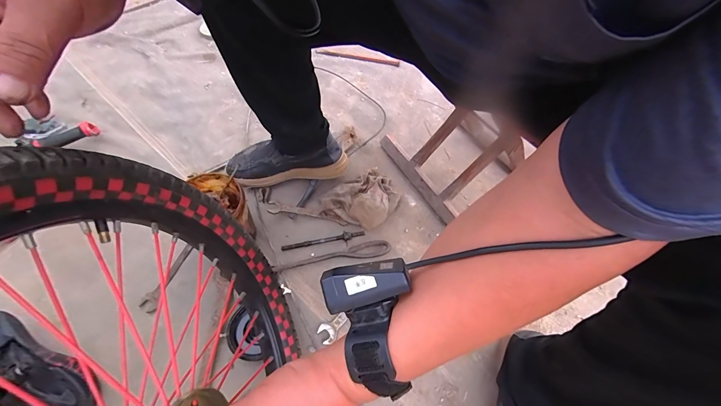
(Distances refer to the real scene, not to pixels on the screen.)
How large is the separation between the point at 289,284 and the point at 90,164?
15.19 inches

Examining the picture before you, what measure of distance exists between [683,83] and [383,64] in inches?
36.66

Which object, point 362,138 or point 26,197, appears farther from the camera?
point 362,138

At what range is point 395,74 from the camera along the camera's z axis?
3.097 feet

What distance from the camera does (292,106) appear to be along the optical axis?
495 mm

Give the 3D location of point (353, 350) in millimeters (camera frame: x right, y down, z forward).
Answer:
(-5, 111, 232)

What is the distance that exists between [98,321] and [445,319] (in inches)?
23.90

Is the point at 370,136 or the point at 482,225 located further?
the point at 370,136

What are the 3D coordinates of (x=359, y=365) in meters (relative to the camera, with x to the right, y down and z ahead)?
(0.000, 0.119, 0.225)

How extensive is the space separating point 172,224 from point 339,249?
33.6 centimetres

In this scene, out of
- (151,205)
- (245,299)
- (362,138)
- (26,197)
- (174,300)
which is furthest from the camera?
(362,138)

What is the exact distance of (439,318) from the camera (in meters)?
0.222

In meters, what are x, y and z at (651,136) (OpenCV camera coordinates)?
(0.131, -0.030, 0.138)

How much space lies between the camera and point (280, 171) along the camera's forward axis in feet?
2.212

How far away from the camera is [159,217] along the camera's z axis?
1.031 feet

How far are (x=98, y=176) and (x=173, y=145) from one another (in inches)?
23.67

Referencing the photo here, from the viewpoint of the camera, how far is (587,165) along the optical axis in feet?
0.562

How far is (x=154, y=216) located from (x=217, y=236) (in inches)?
3.35

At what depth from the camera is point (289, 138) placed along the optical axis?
22.40 inches

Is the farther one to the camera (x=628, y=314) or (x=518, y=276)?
(x=628, y=314)

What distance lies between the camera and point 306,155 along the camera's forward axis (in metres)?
0.631

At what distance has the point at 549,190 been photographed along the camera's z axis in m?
0.199

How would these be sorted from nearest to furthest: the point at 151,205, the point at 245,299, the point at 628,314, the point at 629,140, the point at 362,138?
the point at 629,140 → the point at 628,314 → the point at 151,205 → the point at 245,299 → the point at 362,138
